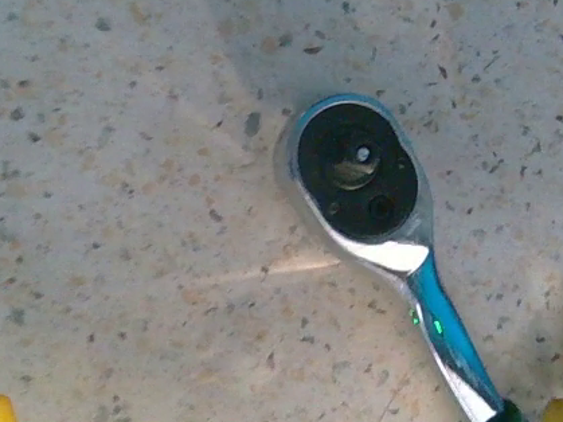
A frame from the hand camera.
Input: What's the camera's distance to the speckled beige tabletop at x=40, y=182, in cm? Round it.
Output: 11 centimeters
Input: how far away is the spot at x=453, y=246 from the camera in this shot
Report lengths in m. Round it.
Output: 0.13 meters
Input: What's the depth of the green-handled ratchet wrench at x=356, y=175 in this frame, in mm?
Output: 107 millimeters
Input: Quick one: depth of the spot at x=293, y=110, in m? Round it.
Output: 0.12 meters
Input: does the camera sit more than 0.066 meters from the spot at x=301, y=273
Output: yep
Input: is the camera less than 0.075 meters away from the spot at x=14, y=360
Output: nope
